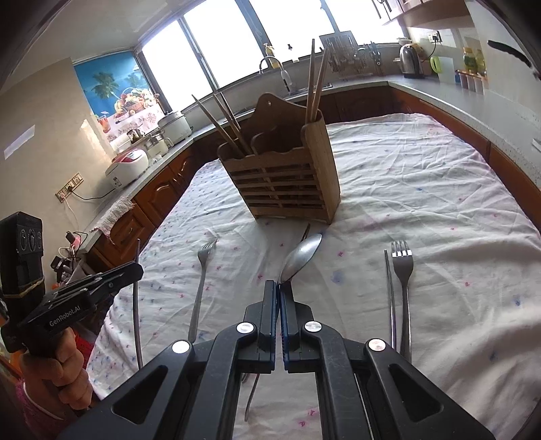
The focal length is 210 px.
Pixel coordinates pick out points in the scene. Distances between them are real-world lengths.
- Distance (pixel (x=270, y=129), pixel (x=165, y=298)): 31.6 cm
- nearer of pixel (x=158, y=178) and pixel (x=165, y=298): Pixel (x=165, y=298)
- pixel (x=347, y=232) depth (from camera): 26.4 cm
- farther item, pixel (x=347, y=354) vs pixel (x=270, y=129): Pixel (x=270, y=129)
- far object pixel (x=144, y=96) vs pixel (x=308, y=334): Pixel (x=144, y=96)
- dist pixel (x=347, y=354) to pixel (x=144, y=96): 260.1 cm
